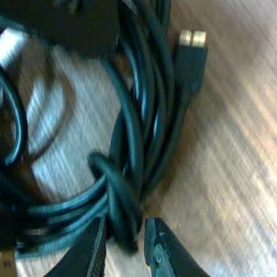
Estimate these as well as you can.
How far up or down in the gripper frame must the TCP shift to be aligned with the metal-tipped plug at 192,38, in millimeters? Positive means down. -65
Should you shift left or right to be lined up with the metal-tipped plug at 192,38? right
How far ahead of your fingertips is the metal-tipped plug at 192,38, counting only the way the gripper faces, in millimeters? 50
